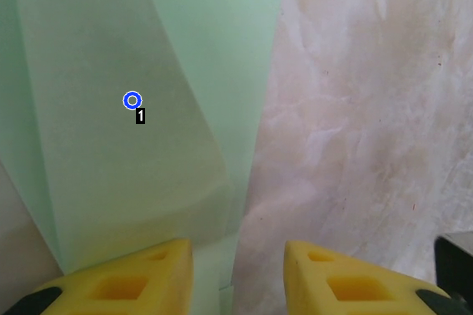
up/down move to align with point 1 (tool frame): 4.8 cm up
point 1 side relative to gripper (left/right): Left
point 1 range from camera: 7.1 cm
